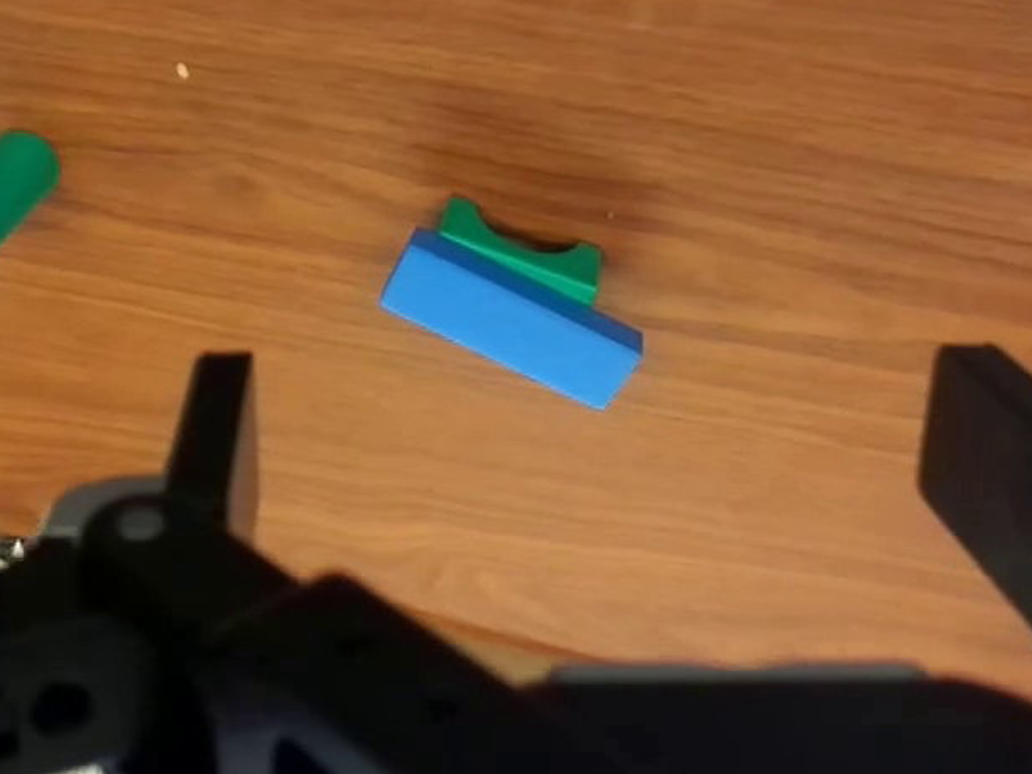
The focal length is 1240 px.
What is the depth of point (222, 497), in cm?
12.4
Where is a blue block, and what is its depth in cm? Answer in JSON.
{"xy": [512, 320], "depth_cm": 43.1}
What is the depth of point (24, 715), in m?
0.112
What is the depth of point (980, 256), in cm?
43.1
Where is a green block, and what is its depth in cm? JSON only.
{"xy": [524, 256], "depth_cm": 44.4}
